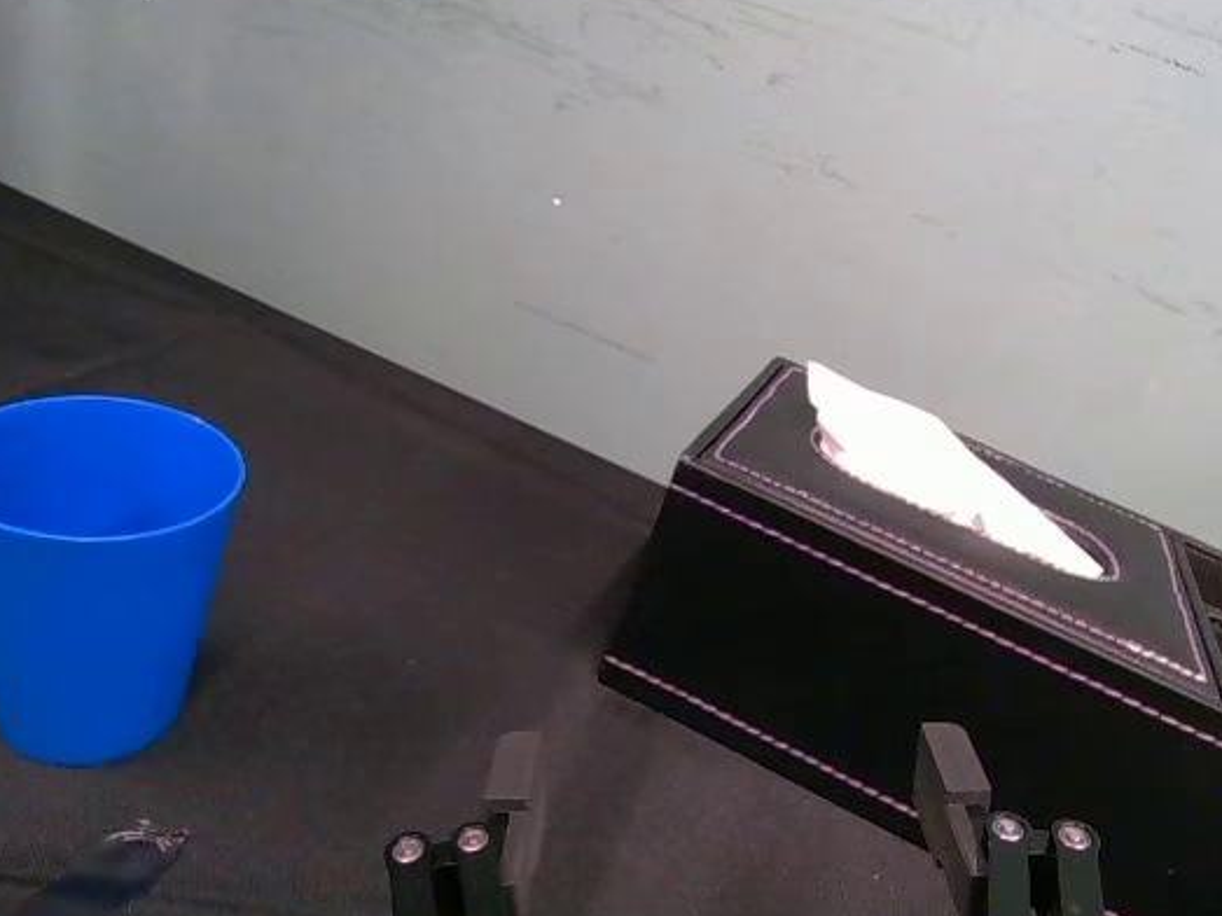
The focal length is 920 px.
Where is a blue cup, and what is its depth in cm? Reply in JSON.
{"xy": [85, 508], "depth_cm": 25.0}
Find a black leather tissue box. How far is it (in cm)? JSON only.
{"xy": [1185, 702], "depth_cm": 25.6}
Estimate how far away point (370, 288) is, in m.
0.78
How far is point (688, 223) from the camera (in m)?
0.67
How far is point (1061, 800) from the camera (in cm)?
28.0
